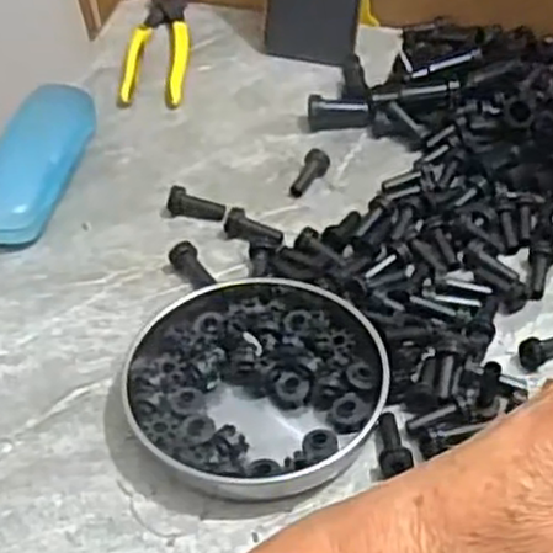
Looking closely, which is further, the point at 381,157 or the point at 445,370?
the point at 381,157

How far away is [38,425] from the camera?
1.694 ft

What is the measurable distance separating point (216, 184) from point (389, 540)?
1.418 ft

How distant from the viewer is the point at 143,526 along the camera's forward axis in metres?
0.466

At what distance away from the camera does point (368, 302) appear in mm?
557

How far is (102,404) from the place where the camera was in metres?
0.522

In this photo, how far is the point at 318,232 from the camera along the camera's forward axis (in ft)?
1.999

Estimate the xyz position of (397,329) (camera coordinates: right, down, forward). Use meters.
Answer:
(0.072, 0.032, 0.540)

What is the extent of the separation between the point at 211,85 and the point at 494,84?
227 millimetres

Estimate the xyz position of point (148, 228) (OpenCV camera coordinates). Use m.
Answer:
(-0.084, -0.031, 0.634)

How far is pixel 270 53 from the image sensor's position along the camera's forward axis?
2.637 feet

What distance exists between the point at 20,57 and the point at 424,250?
4.246 feet

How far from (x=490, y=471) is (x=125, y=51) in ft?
2.021

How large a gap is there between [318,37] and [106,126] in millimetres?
196

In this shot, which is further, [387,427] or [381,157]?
[381,157]

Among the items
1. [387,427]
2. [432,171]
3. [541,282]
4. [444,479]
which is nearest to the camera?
[444,479]

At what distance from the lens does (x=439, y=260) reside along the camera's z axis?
59.0 centimetres

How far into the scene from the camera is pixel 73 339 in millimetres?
561

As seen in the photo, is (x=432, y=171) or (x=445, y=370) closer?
(x=445, y=370)

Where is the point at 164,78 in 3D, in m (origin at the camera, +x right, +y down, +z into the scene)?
(-0.087, -0.157, 0.764)

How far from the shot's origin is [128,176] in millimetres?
674

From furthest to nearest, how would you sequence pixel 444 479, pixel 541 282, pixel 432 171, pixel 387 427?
pixel 432 171 > pixel 541 282 > pixel 387 427 > pixel 444 479

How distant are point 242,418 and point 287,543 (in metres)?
0.256
